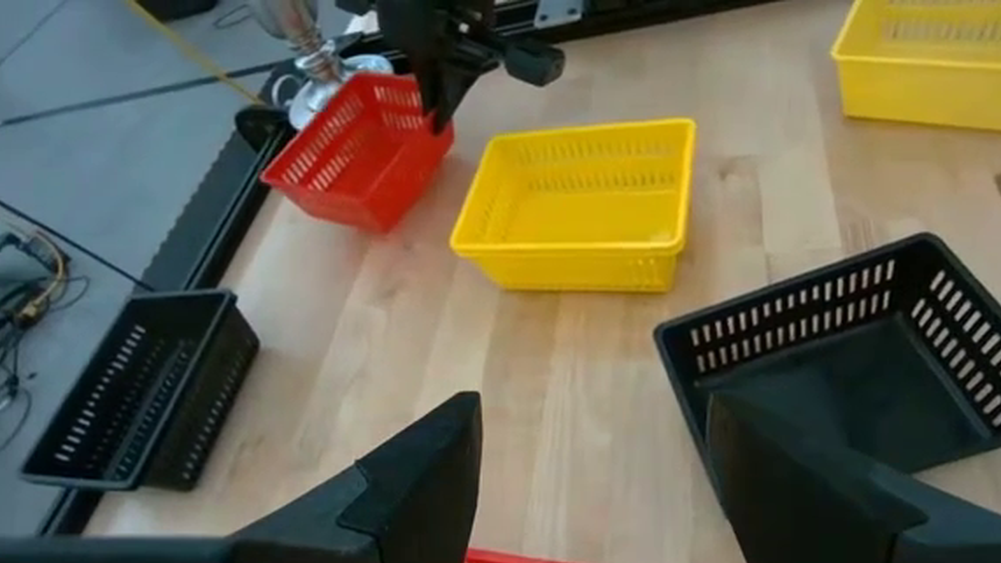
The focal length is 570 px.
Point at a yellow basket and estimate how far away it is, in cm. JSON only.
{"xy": [570, 225], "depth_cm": 44.2}
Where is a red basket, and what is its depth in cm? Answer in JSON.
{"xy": [353, 169], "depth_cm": 54.9}
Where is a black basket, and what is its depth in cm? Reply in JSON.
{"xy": [130, 435], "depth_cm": 44.9}
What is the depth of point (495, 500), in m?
0.342
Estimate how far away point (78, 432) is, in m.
0.417
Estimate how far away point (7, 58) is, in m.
3.975
